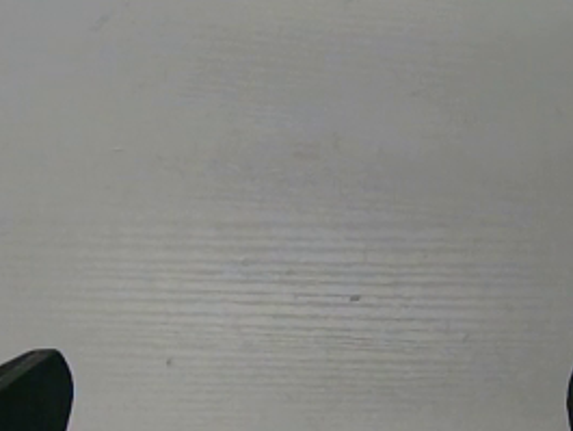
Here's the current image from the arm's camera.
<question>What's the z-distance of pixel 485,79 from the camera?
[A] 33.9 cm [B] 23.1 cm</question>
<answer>A</answer>
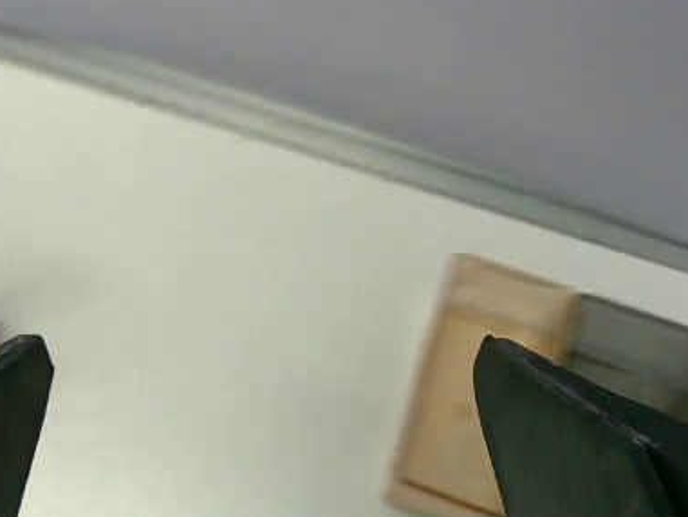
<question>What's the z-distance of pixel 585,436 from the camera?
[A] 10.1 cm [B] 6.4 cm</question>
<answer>A</answer>
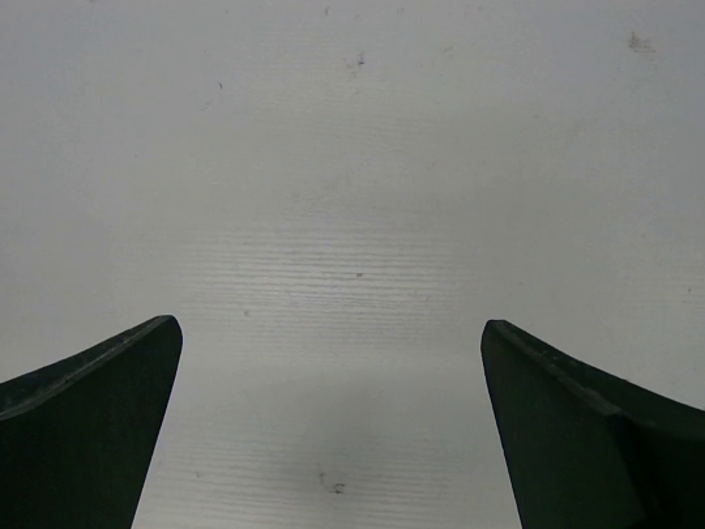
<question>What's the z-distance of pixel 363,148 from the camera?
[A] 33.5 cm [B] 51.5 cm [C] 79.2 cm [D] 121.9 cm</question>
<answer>A</answer>
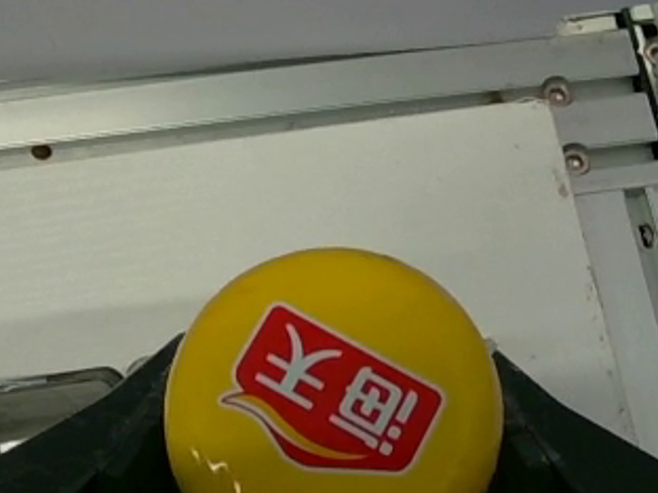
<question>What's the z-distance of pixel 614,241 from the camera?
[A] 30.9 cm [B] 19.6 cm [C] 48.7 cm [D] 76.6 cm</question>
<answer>A</answer>
